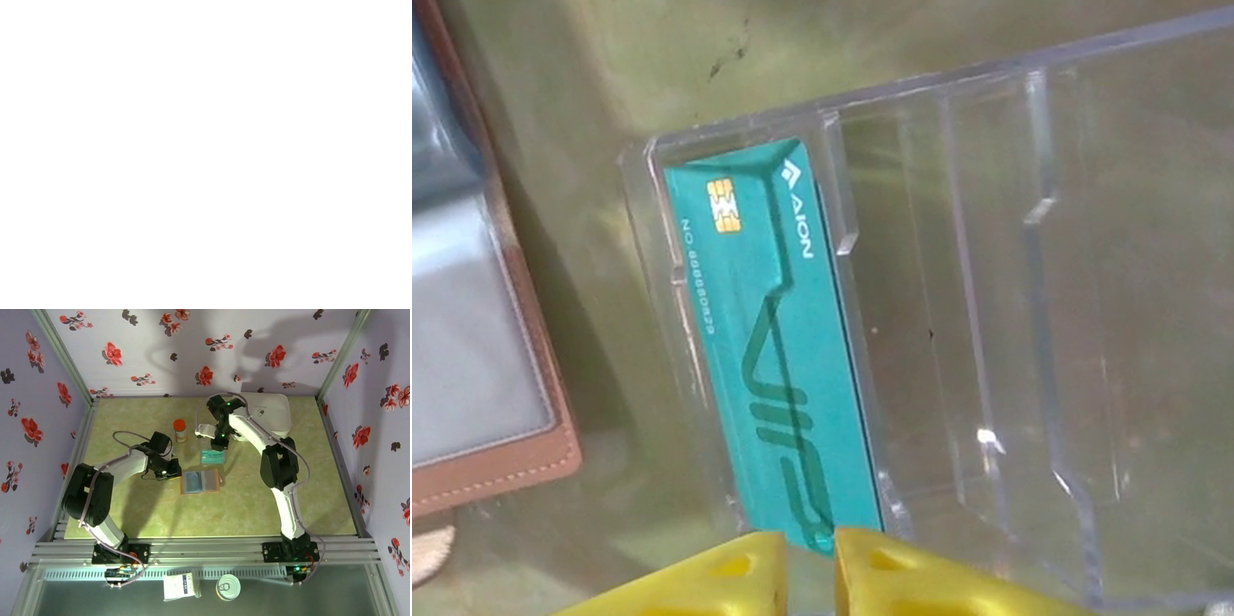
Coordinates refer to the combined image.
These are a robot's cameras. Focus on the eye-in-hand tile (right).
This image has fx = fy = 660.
how far is the hand from the teal credit card at pixel (769, 336) at the finger tips
Answer:
55 millimeters
Looking at the image, how far left or right of the fingertips is the holder at pixel (458, 488)?
Answer:
left: 89 millimeters
Along the approach axis only, how far from the fingertips to the holder at pixel (458, 488)?
Answer:
63 millimeters
